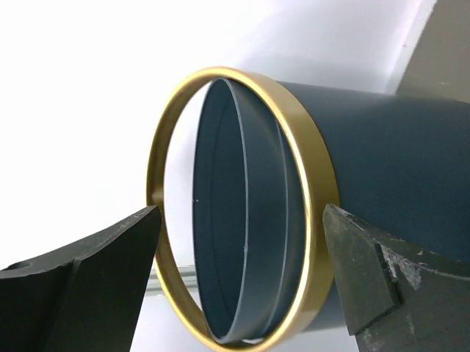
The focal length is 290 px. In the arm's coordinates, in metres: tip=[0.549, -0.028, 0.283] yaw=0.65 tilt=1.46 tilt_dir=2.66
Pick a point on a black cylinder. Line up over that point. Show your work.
Black cylinder: pixel (399, 149)
Going straight down, the gripper lands at: (278, 214)
Gap right in the image ≈ 0.006 m
Gap up in the image ≈ 0.041 m
Image right, in the arm's axes = (cos(yaw), sin(yaw)) = (cos(0.65), sin(0.65)) = (0.796, 0.605)
Image up, in the arm's axes = (-sin(yaw), cos(yaw)) = (-0.605, 0.796)
Move = gap right × image right + gap up × image up = 0.006 × (0.796, 0.605) + 0.041 × (-0.605, 0.796) = (-0.020, 0.036) m
Goal = tip + move = (0.549, -0.028) + (-0.020, 0.036) = (0.529, 0.008) m
Distance to move = √((-0.020)² + 0.036²) = 0.041 m
Lined up to begin with (within 0.02 m)? 0.041 ≥ 0.02, so no
